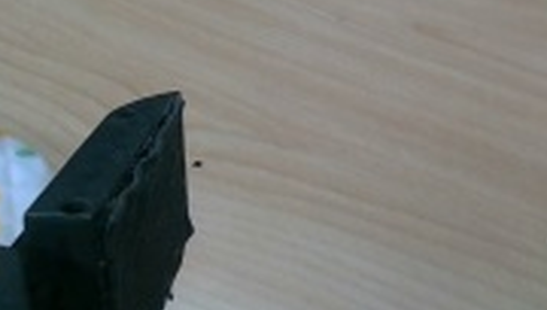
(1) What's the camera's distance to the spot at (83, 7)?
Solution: 35.5 centimetres
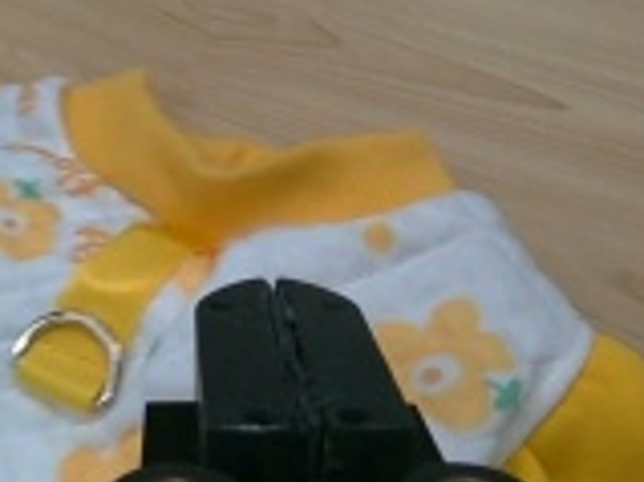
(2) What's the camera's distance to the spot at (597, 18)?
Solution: 28.3 centimetres
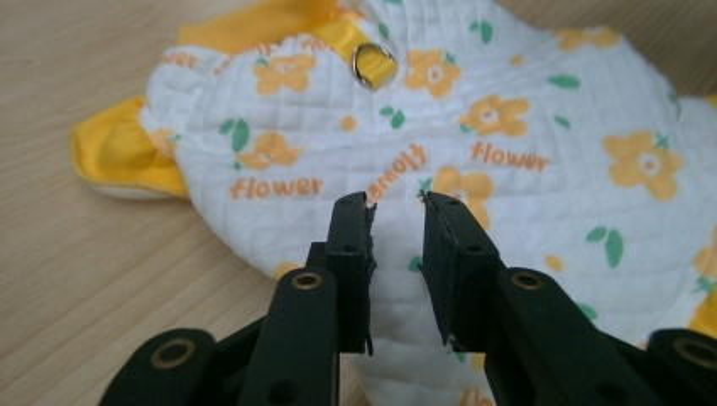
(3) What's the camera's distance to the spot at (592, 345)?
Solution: 5.4 centimetres
